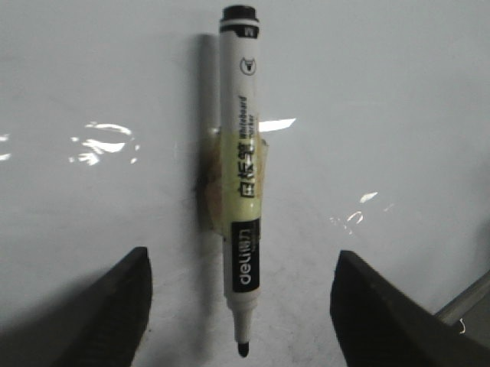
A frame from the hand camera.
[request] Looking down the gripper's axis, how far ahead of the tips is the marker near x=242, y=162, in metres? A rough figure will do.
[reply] 0.04 metres
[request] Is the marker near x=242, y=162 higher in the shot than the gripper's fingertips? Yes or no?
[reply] Yes
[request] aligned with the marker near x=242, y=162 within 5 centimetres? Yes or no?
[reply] Yes
